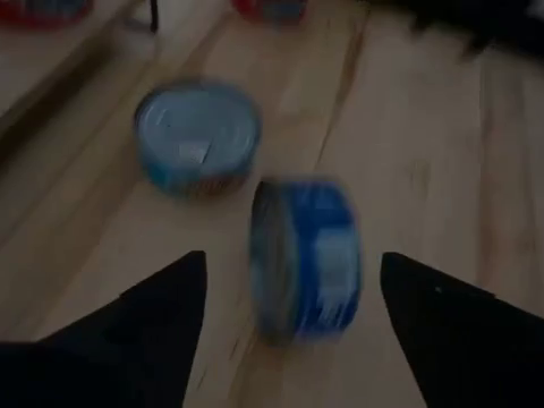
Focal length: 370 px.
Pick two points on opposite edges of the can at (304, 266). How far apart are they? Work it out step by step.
Actual span ≈ 7.4 cm
Edges: (299, 181), (310, 339)
Span in pixels = √((310 - 299)² + (339 - 181)²) = 158 px
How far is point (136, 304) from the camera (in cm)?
7.0
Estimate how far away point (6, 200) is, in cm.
22.8
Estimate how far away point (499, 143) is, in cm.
34.1
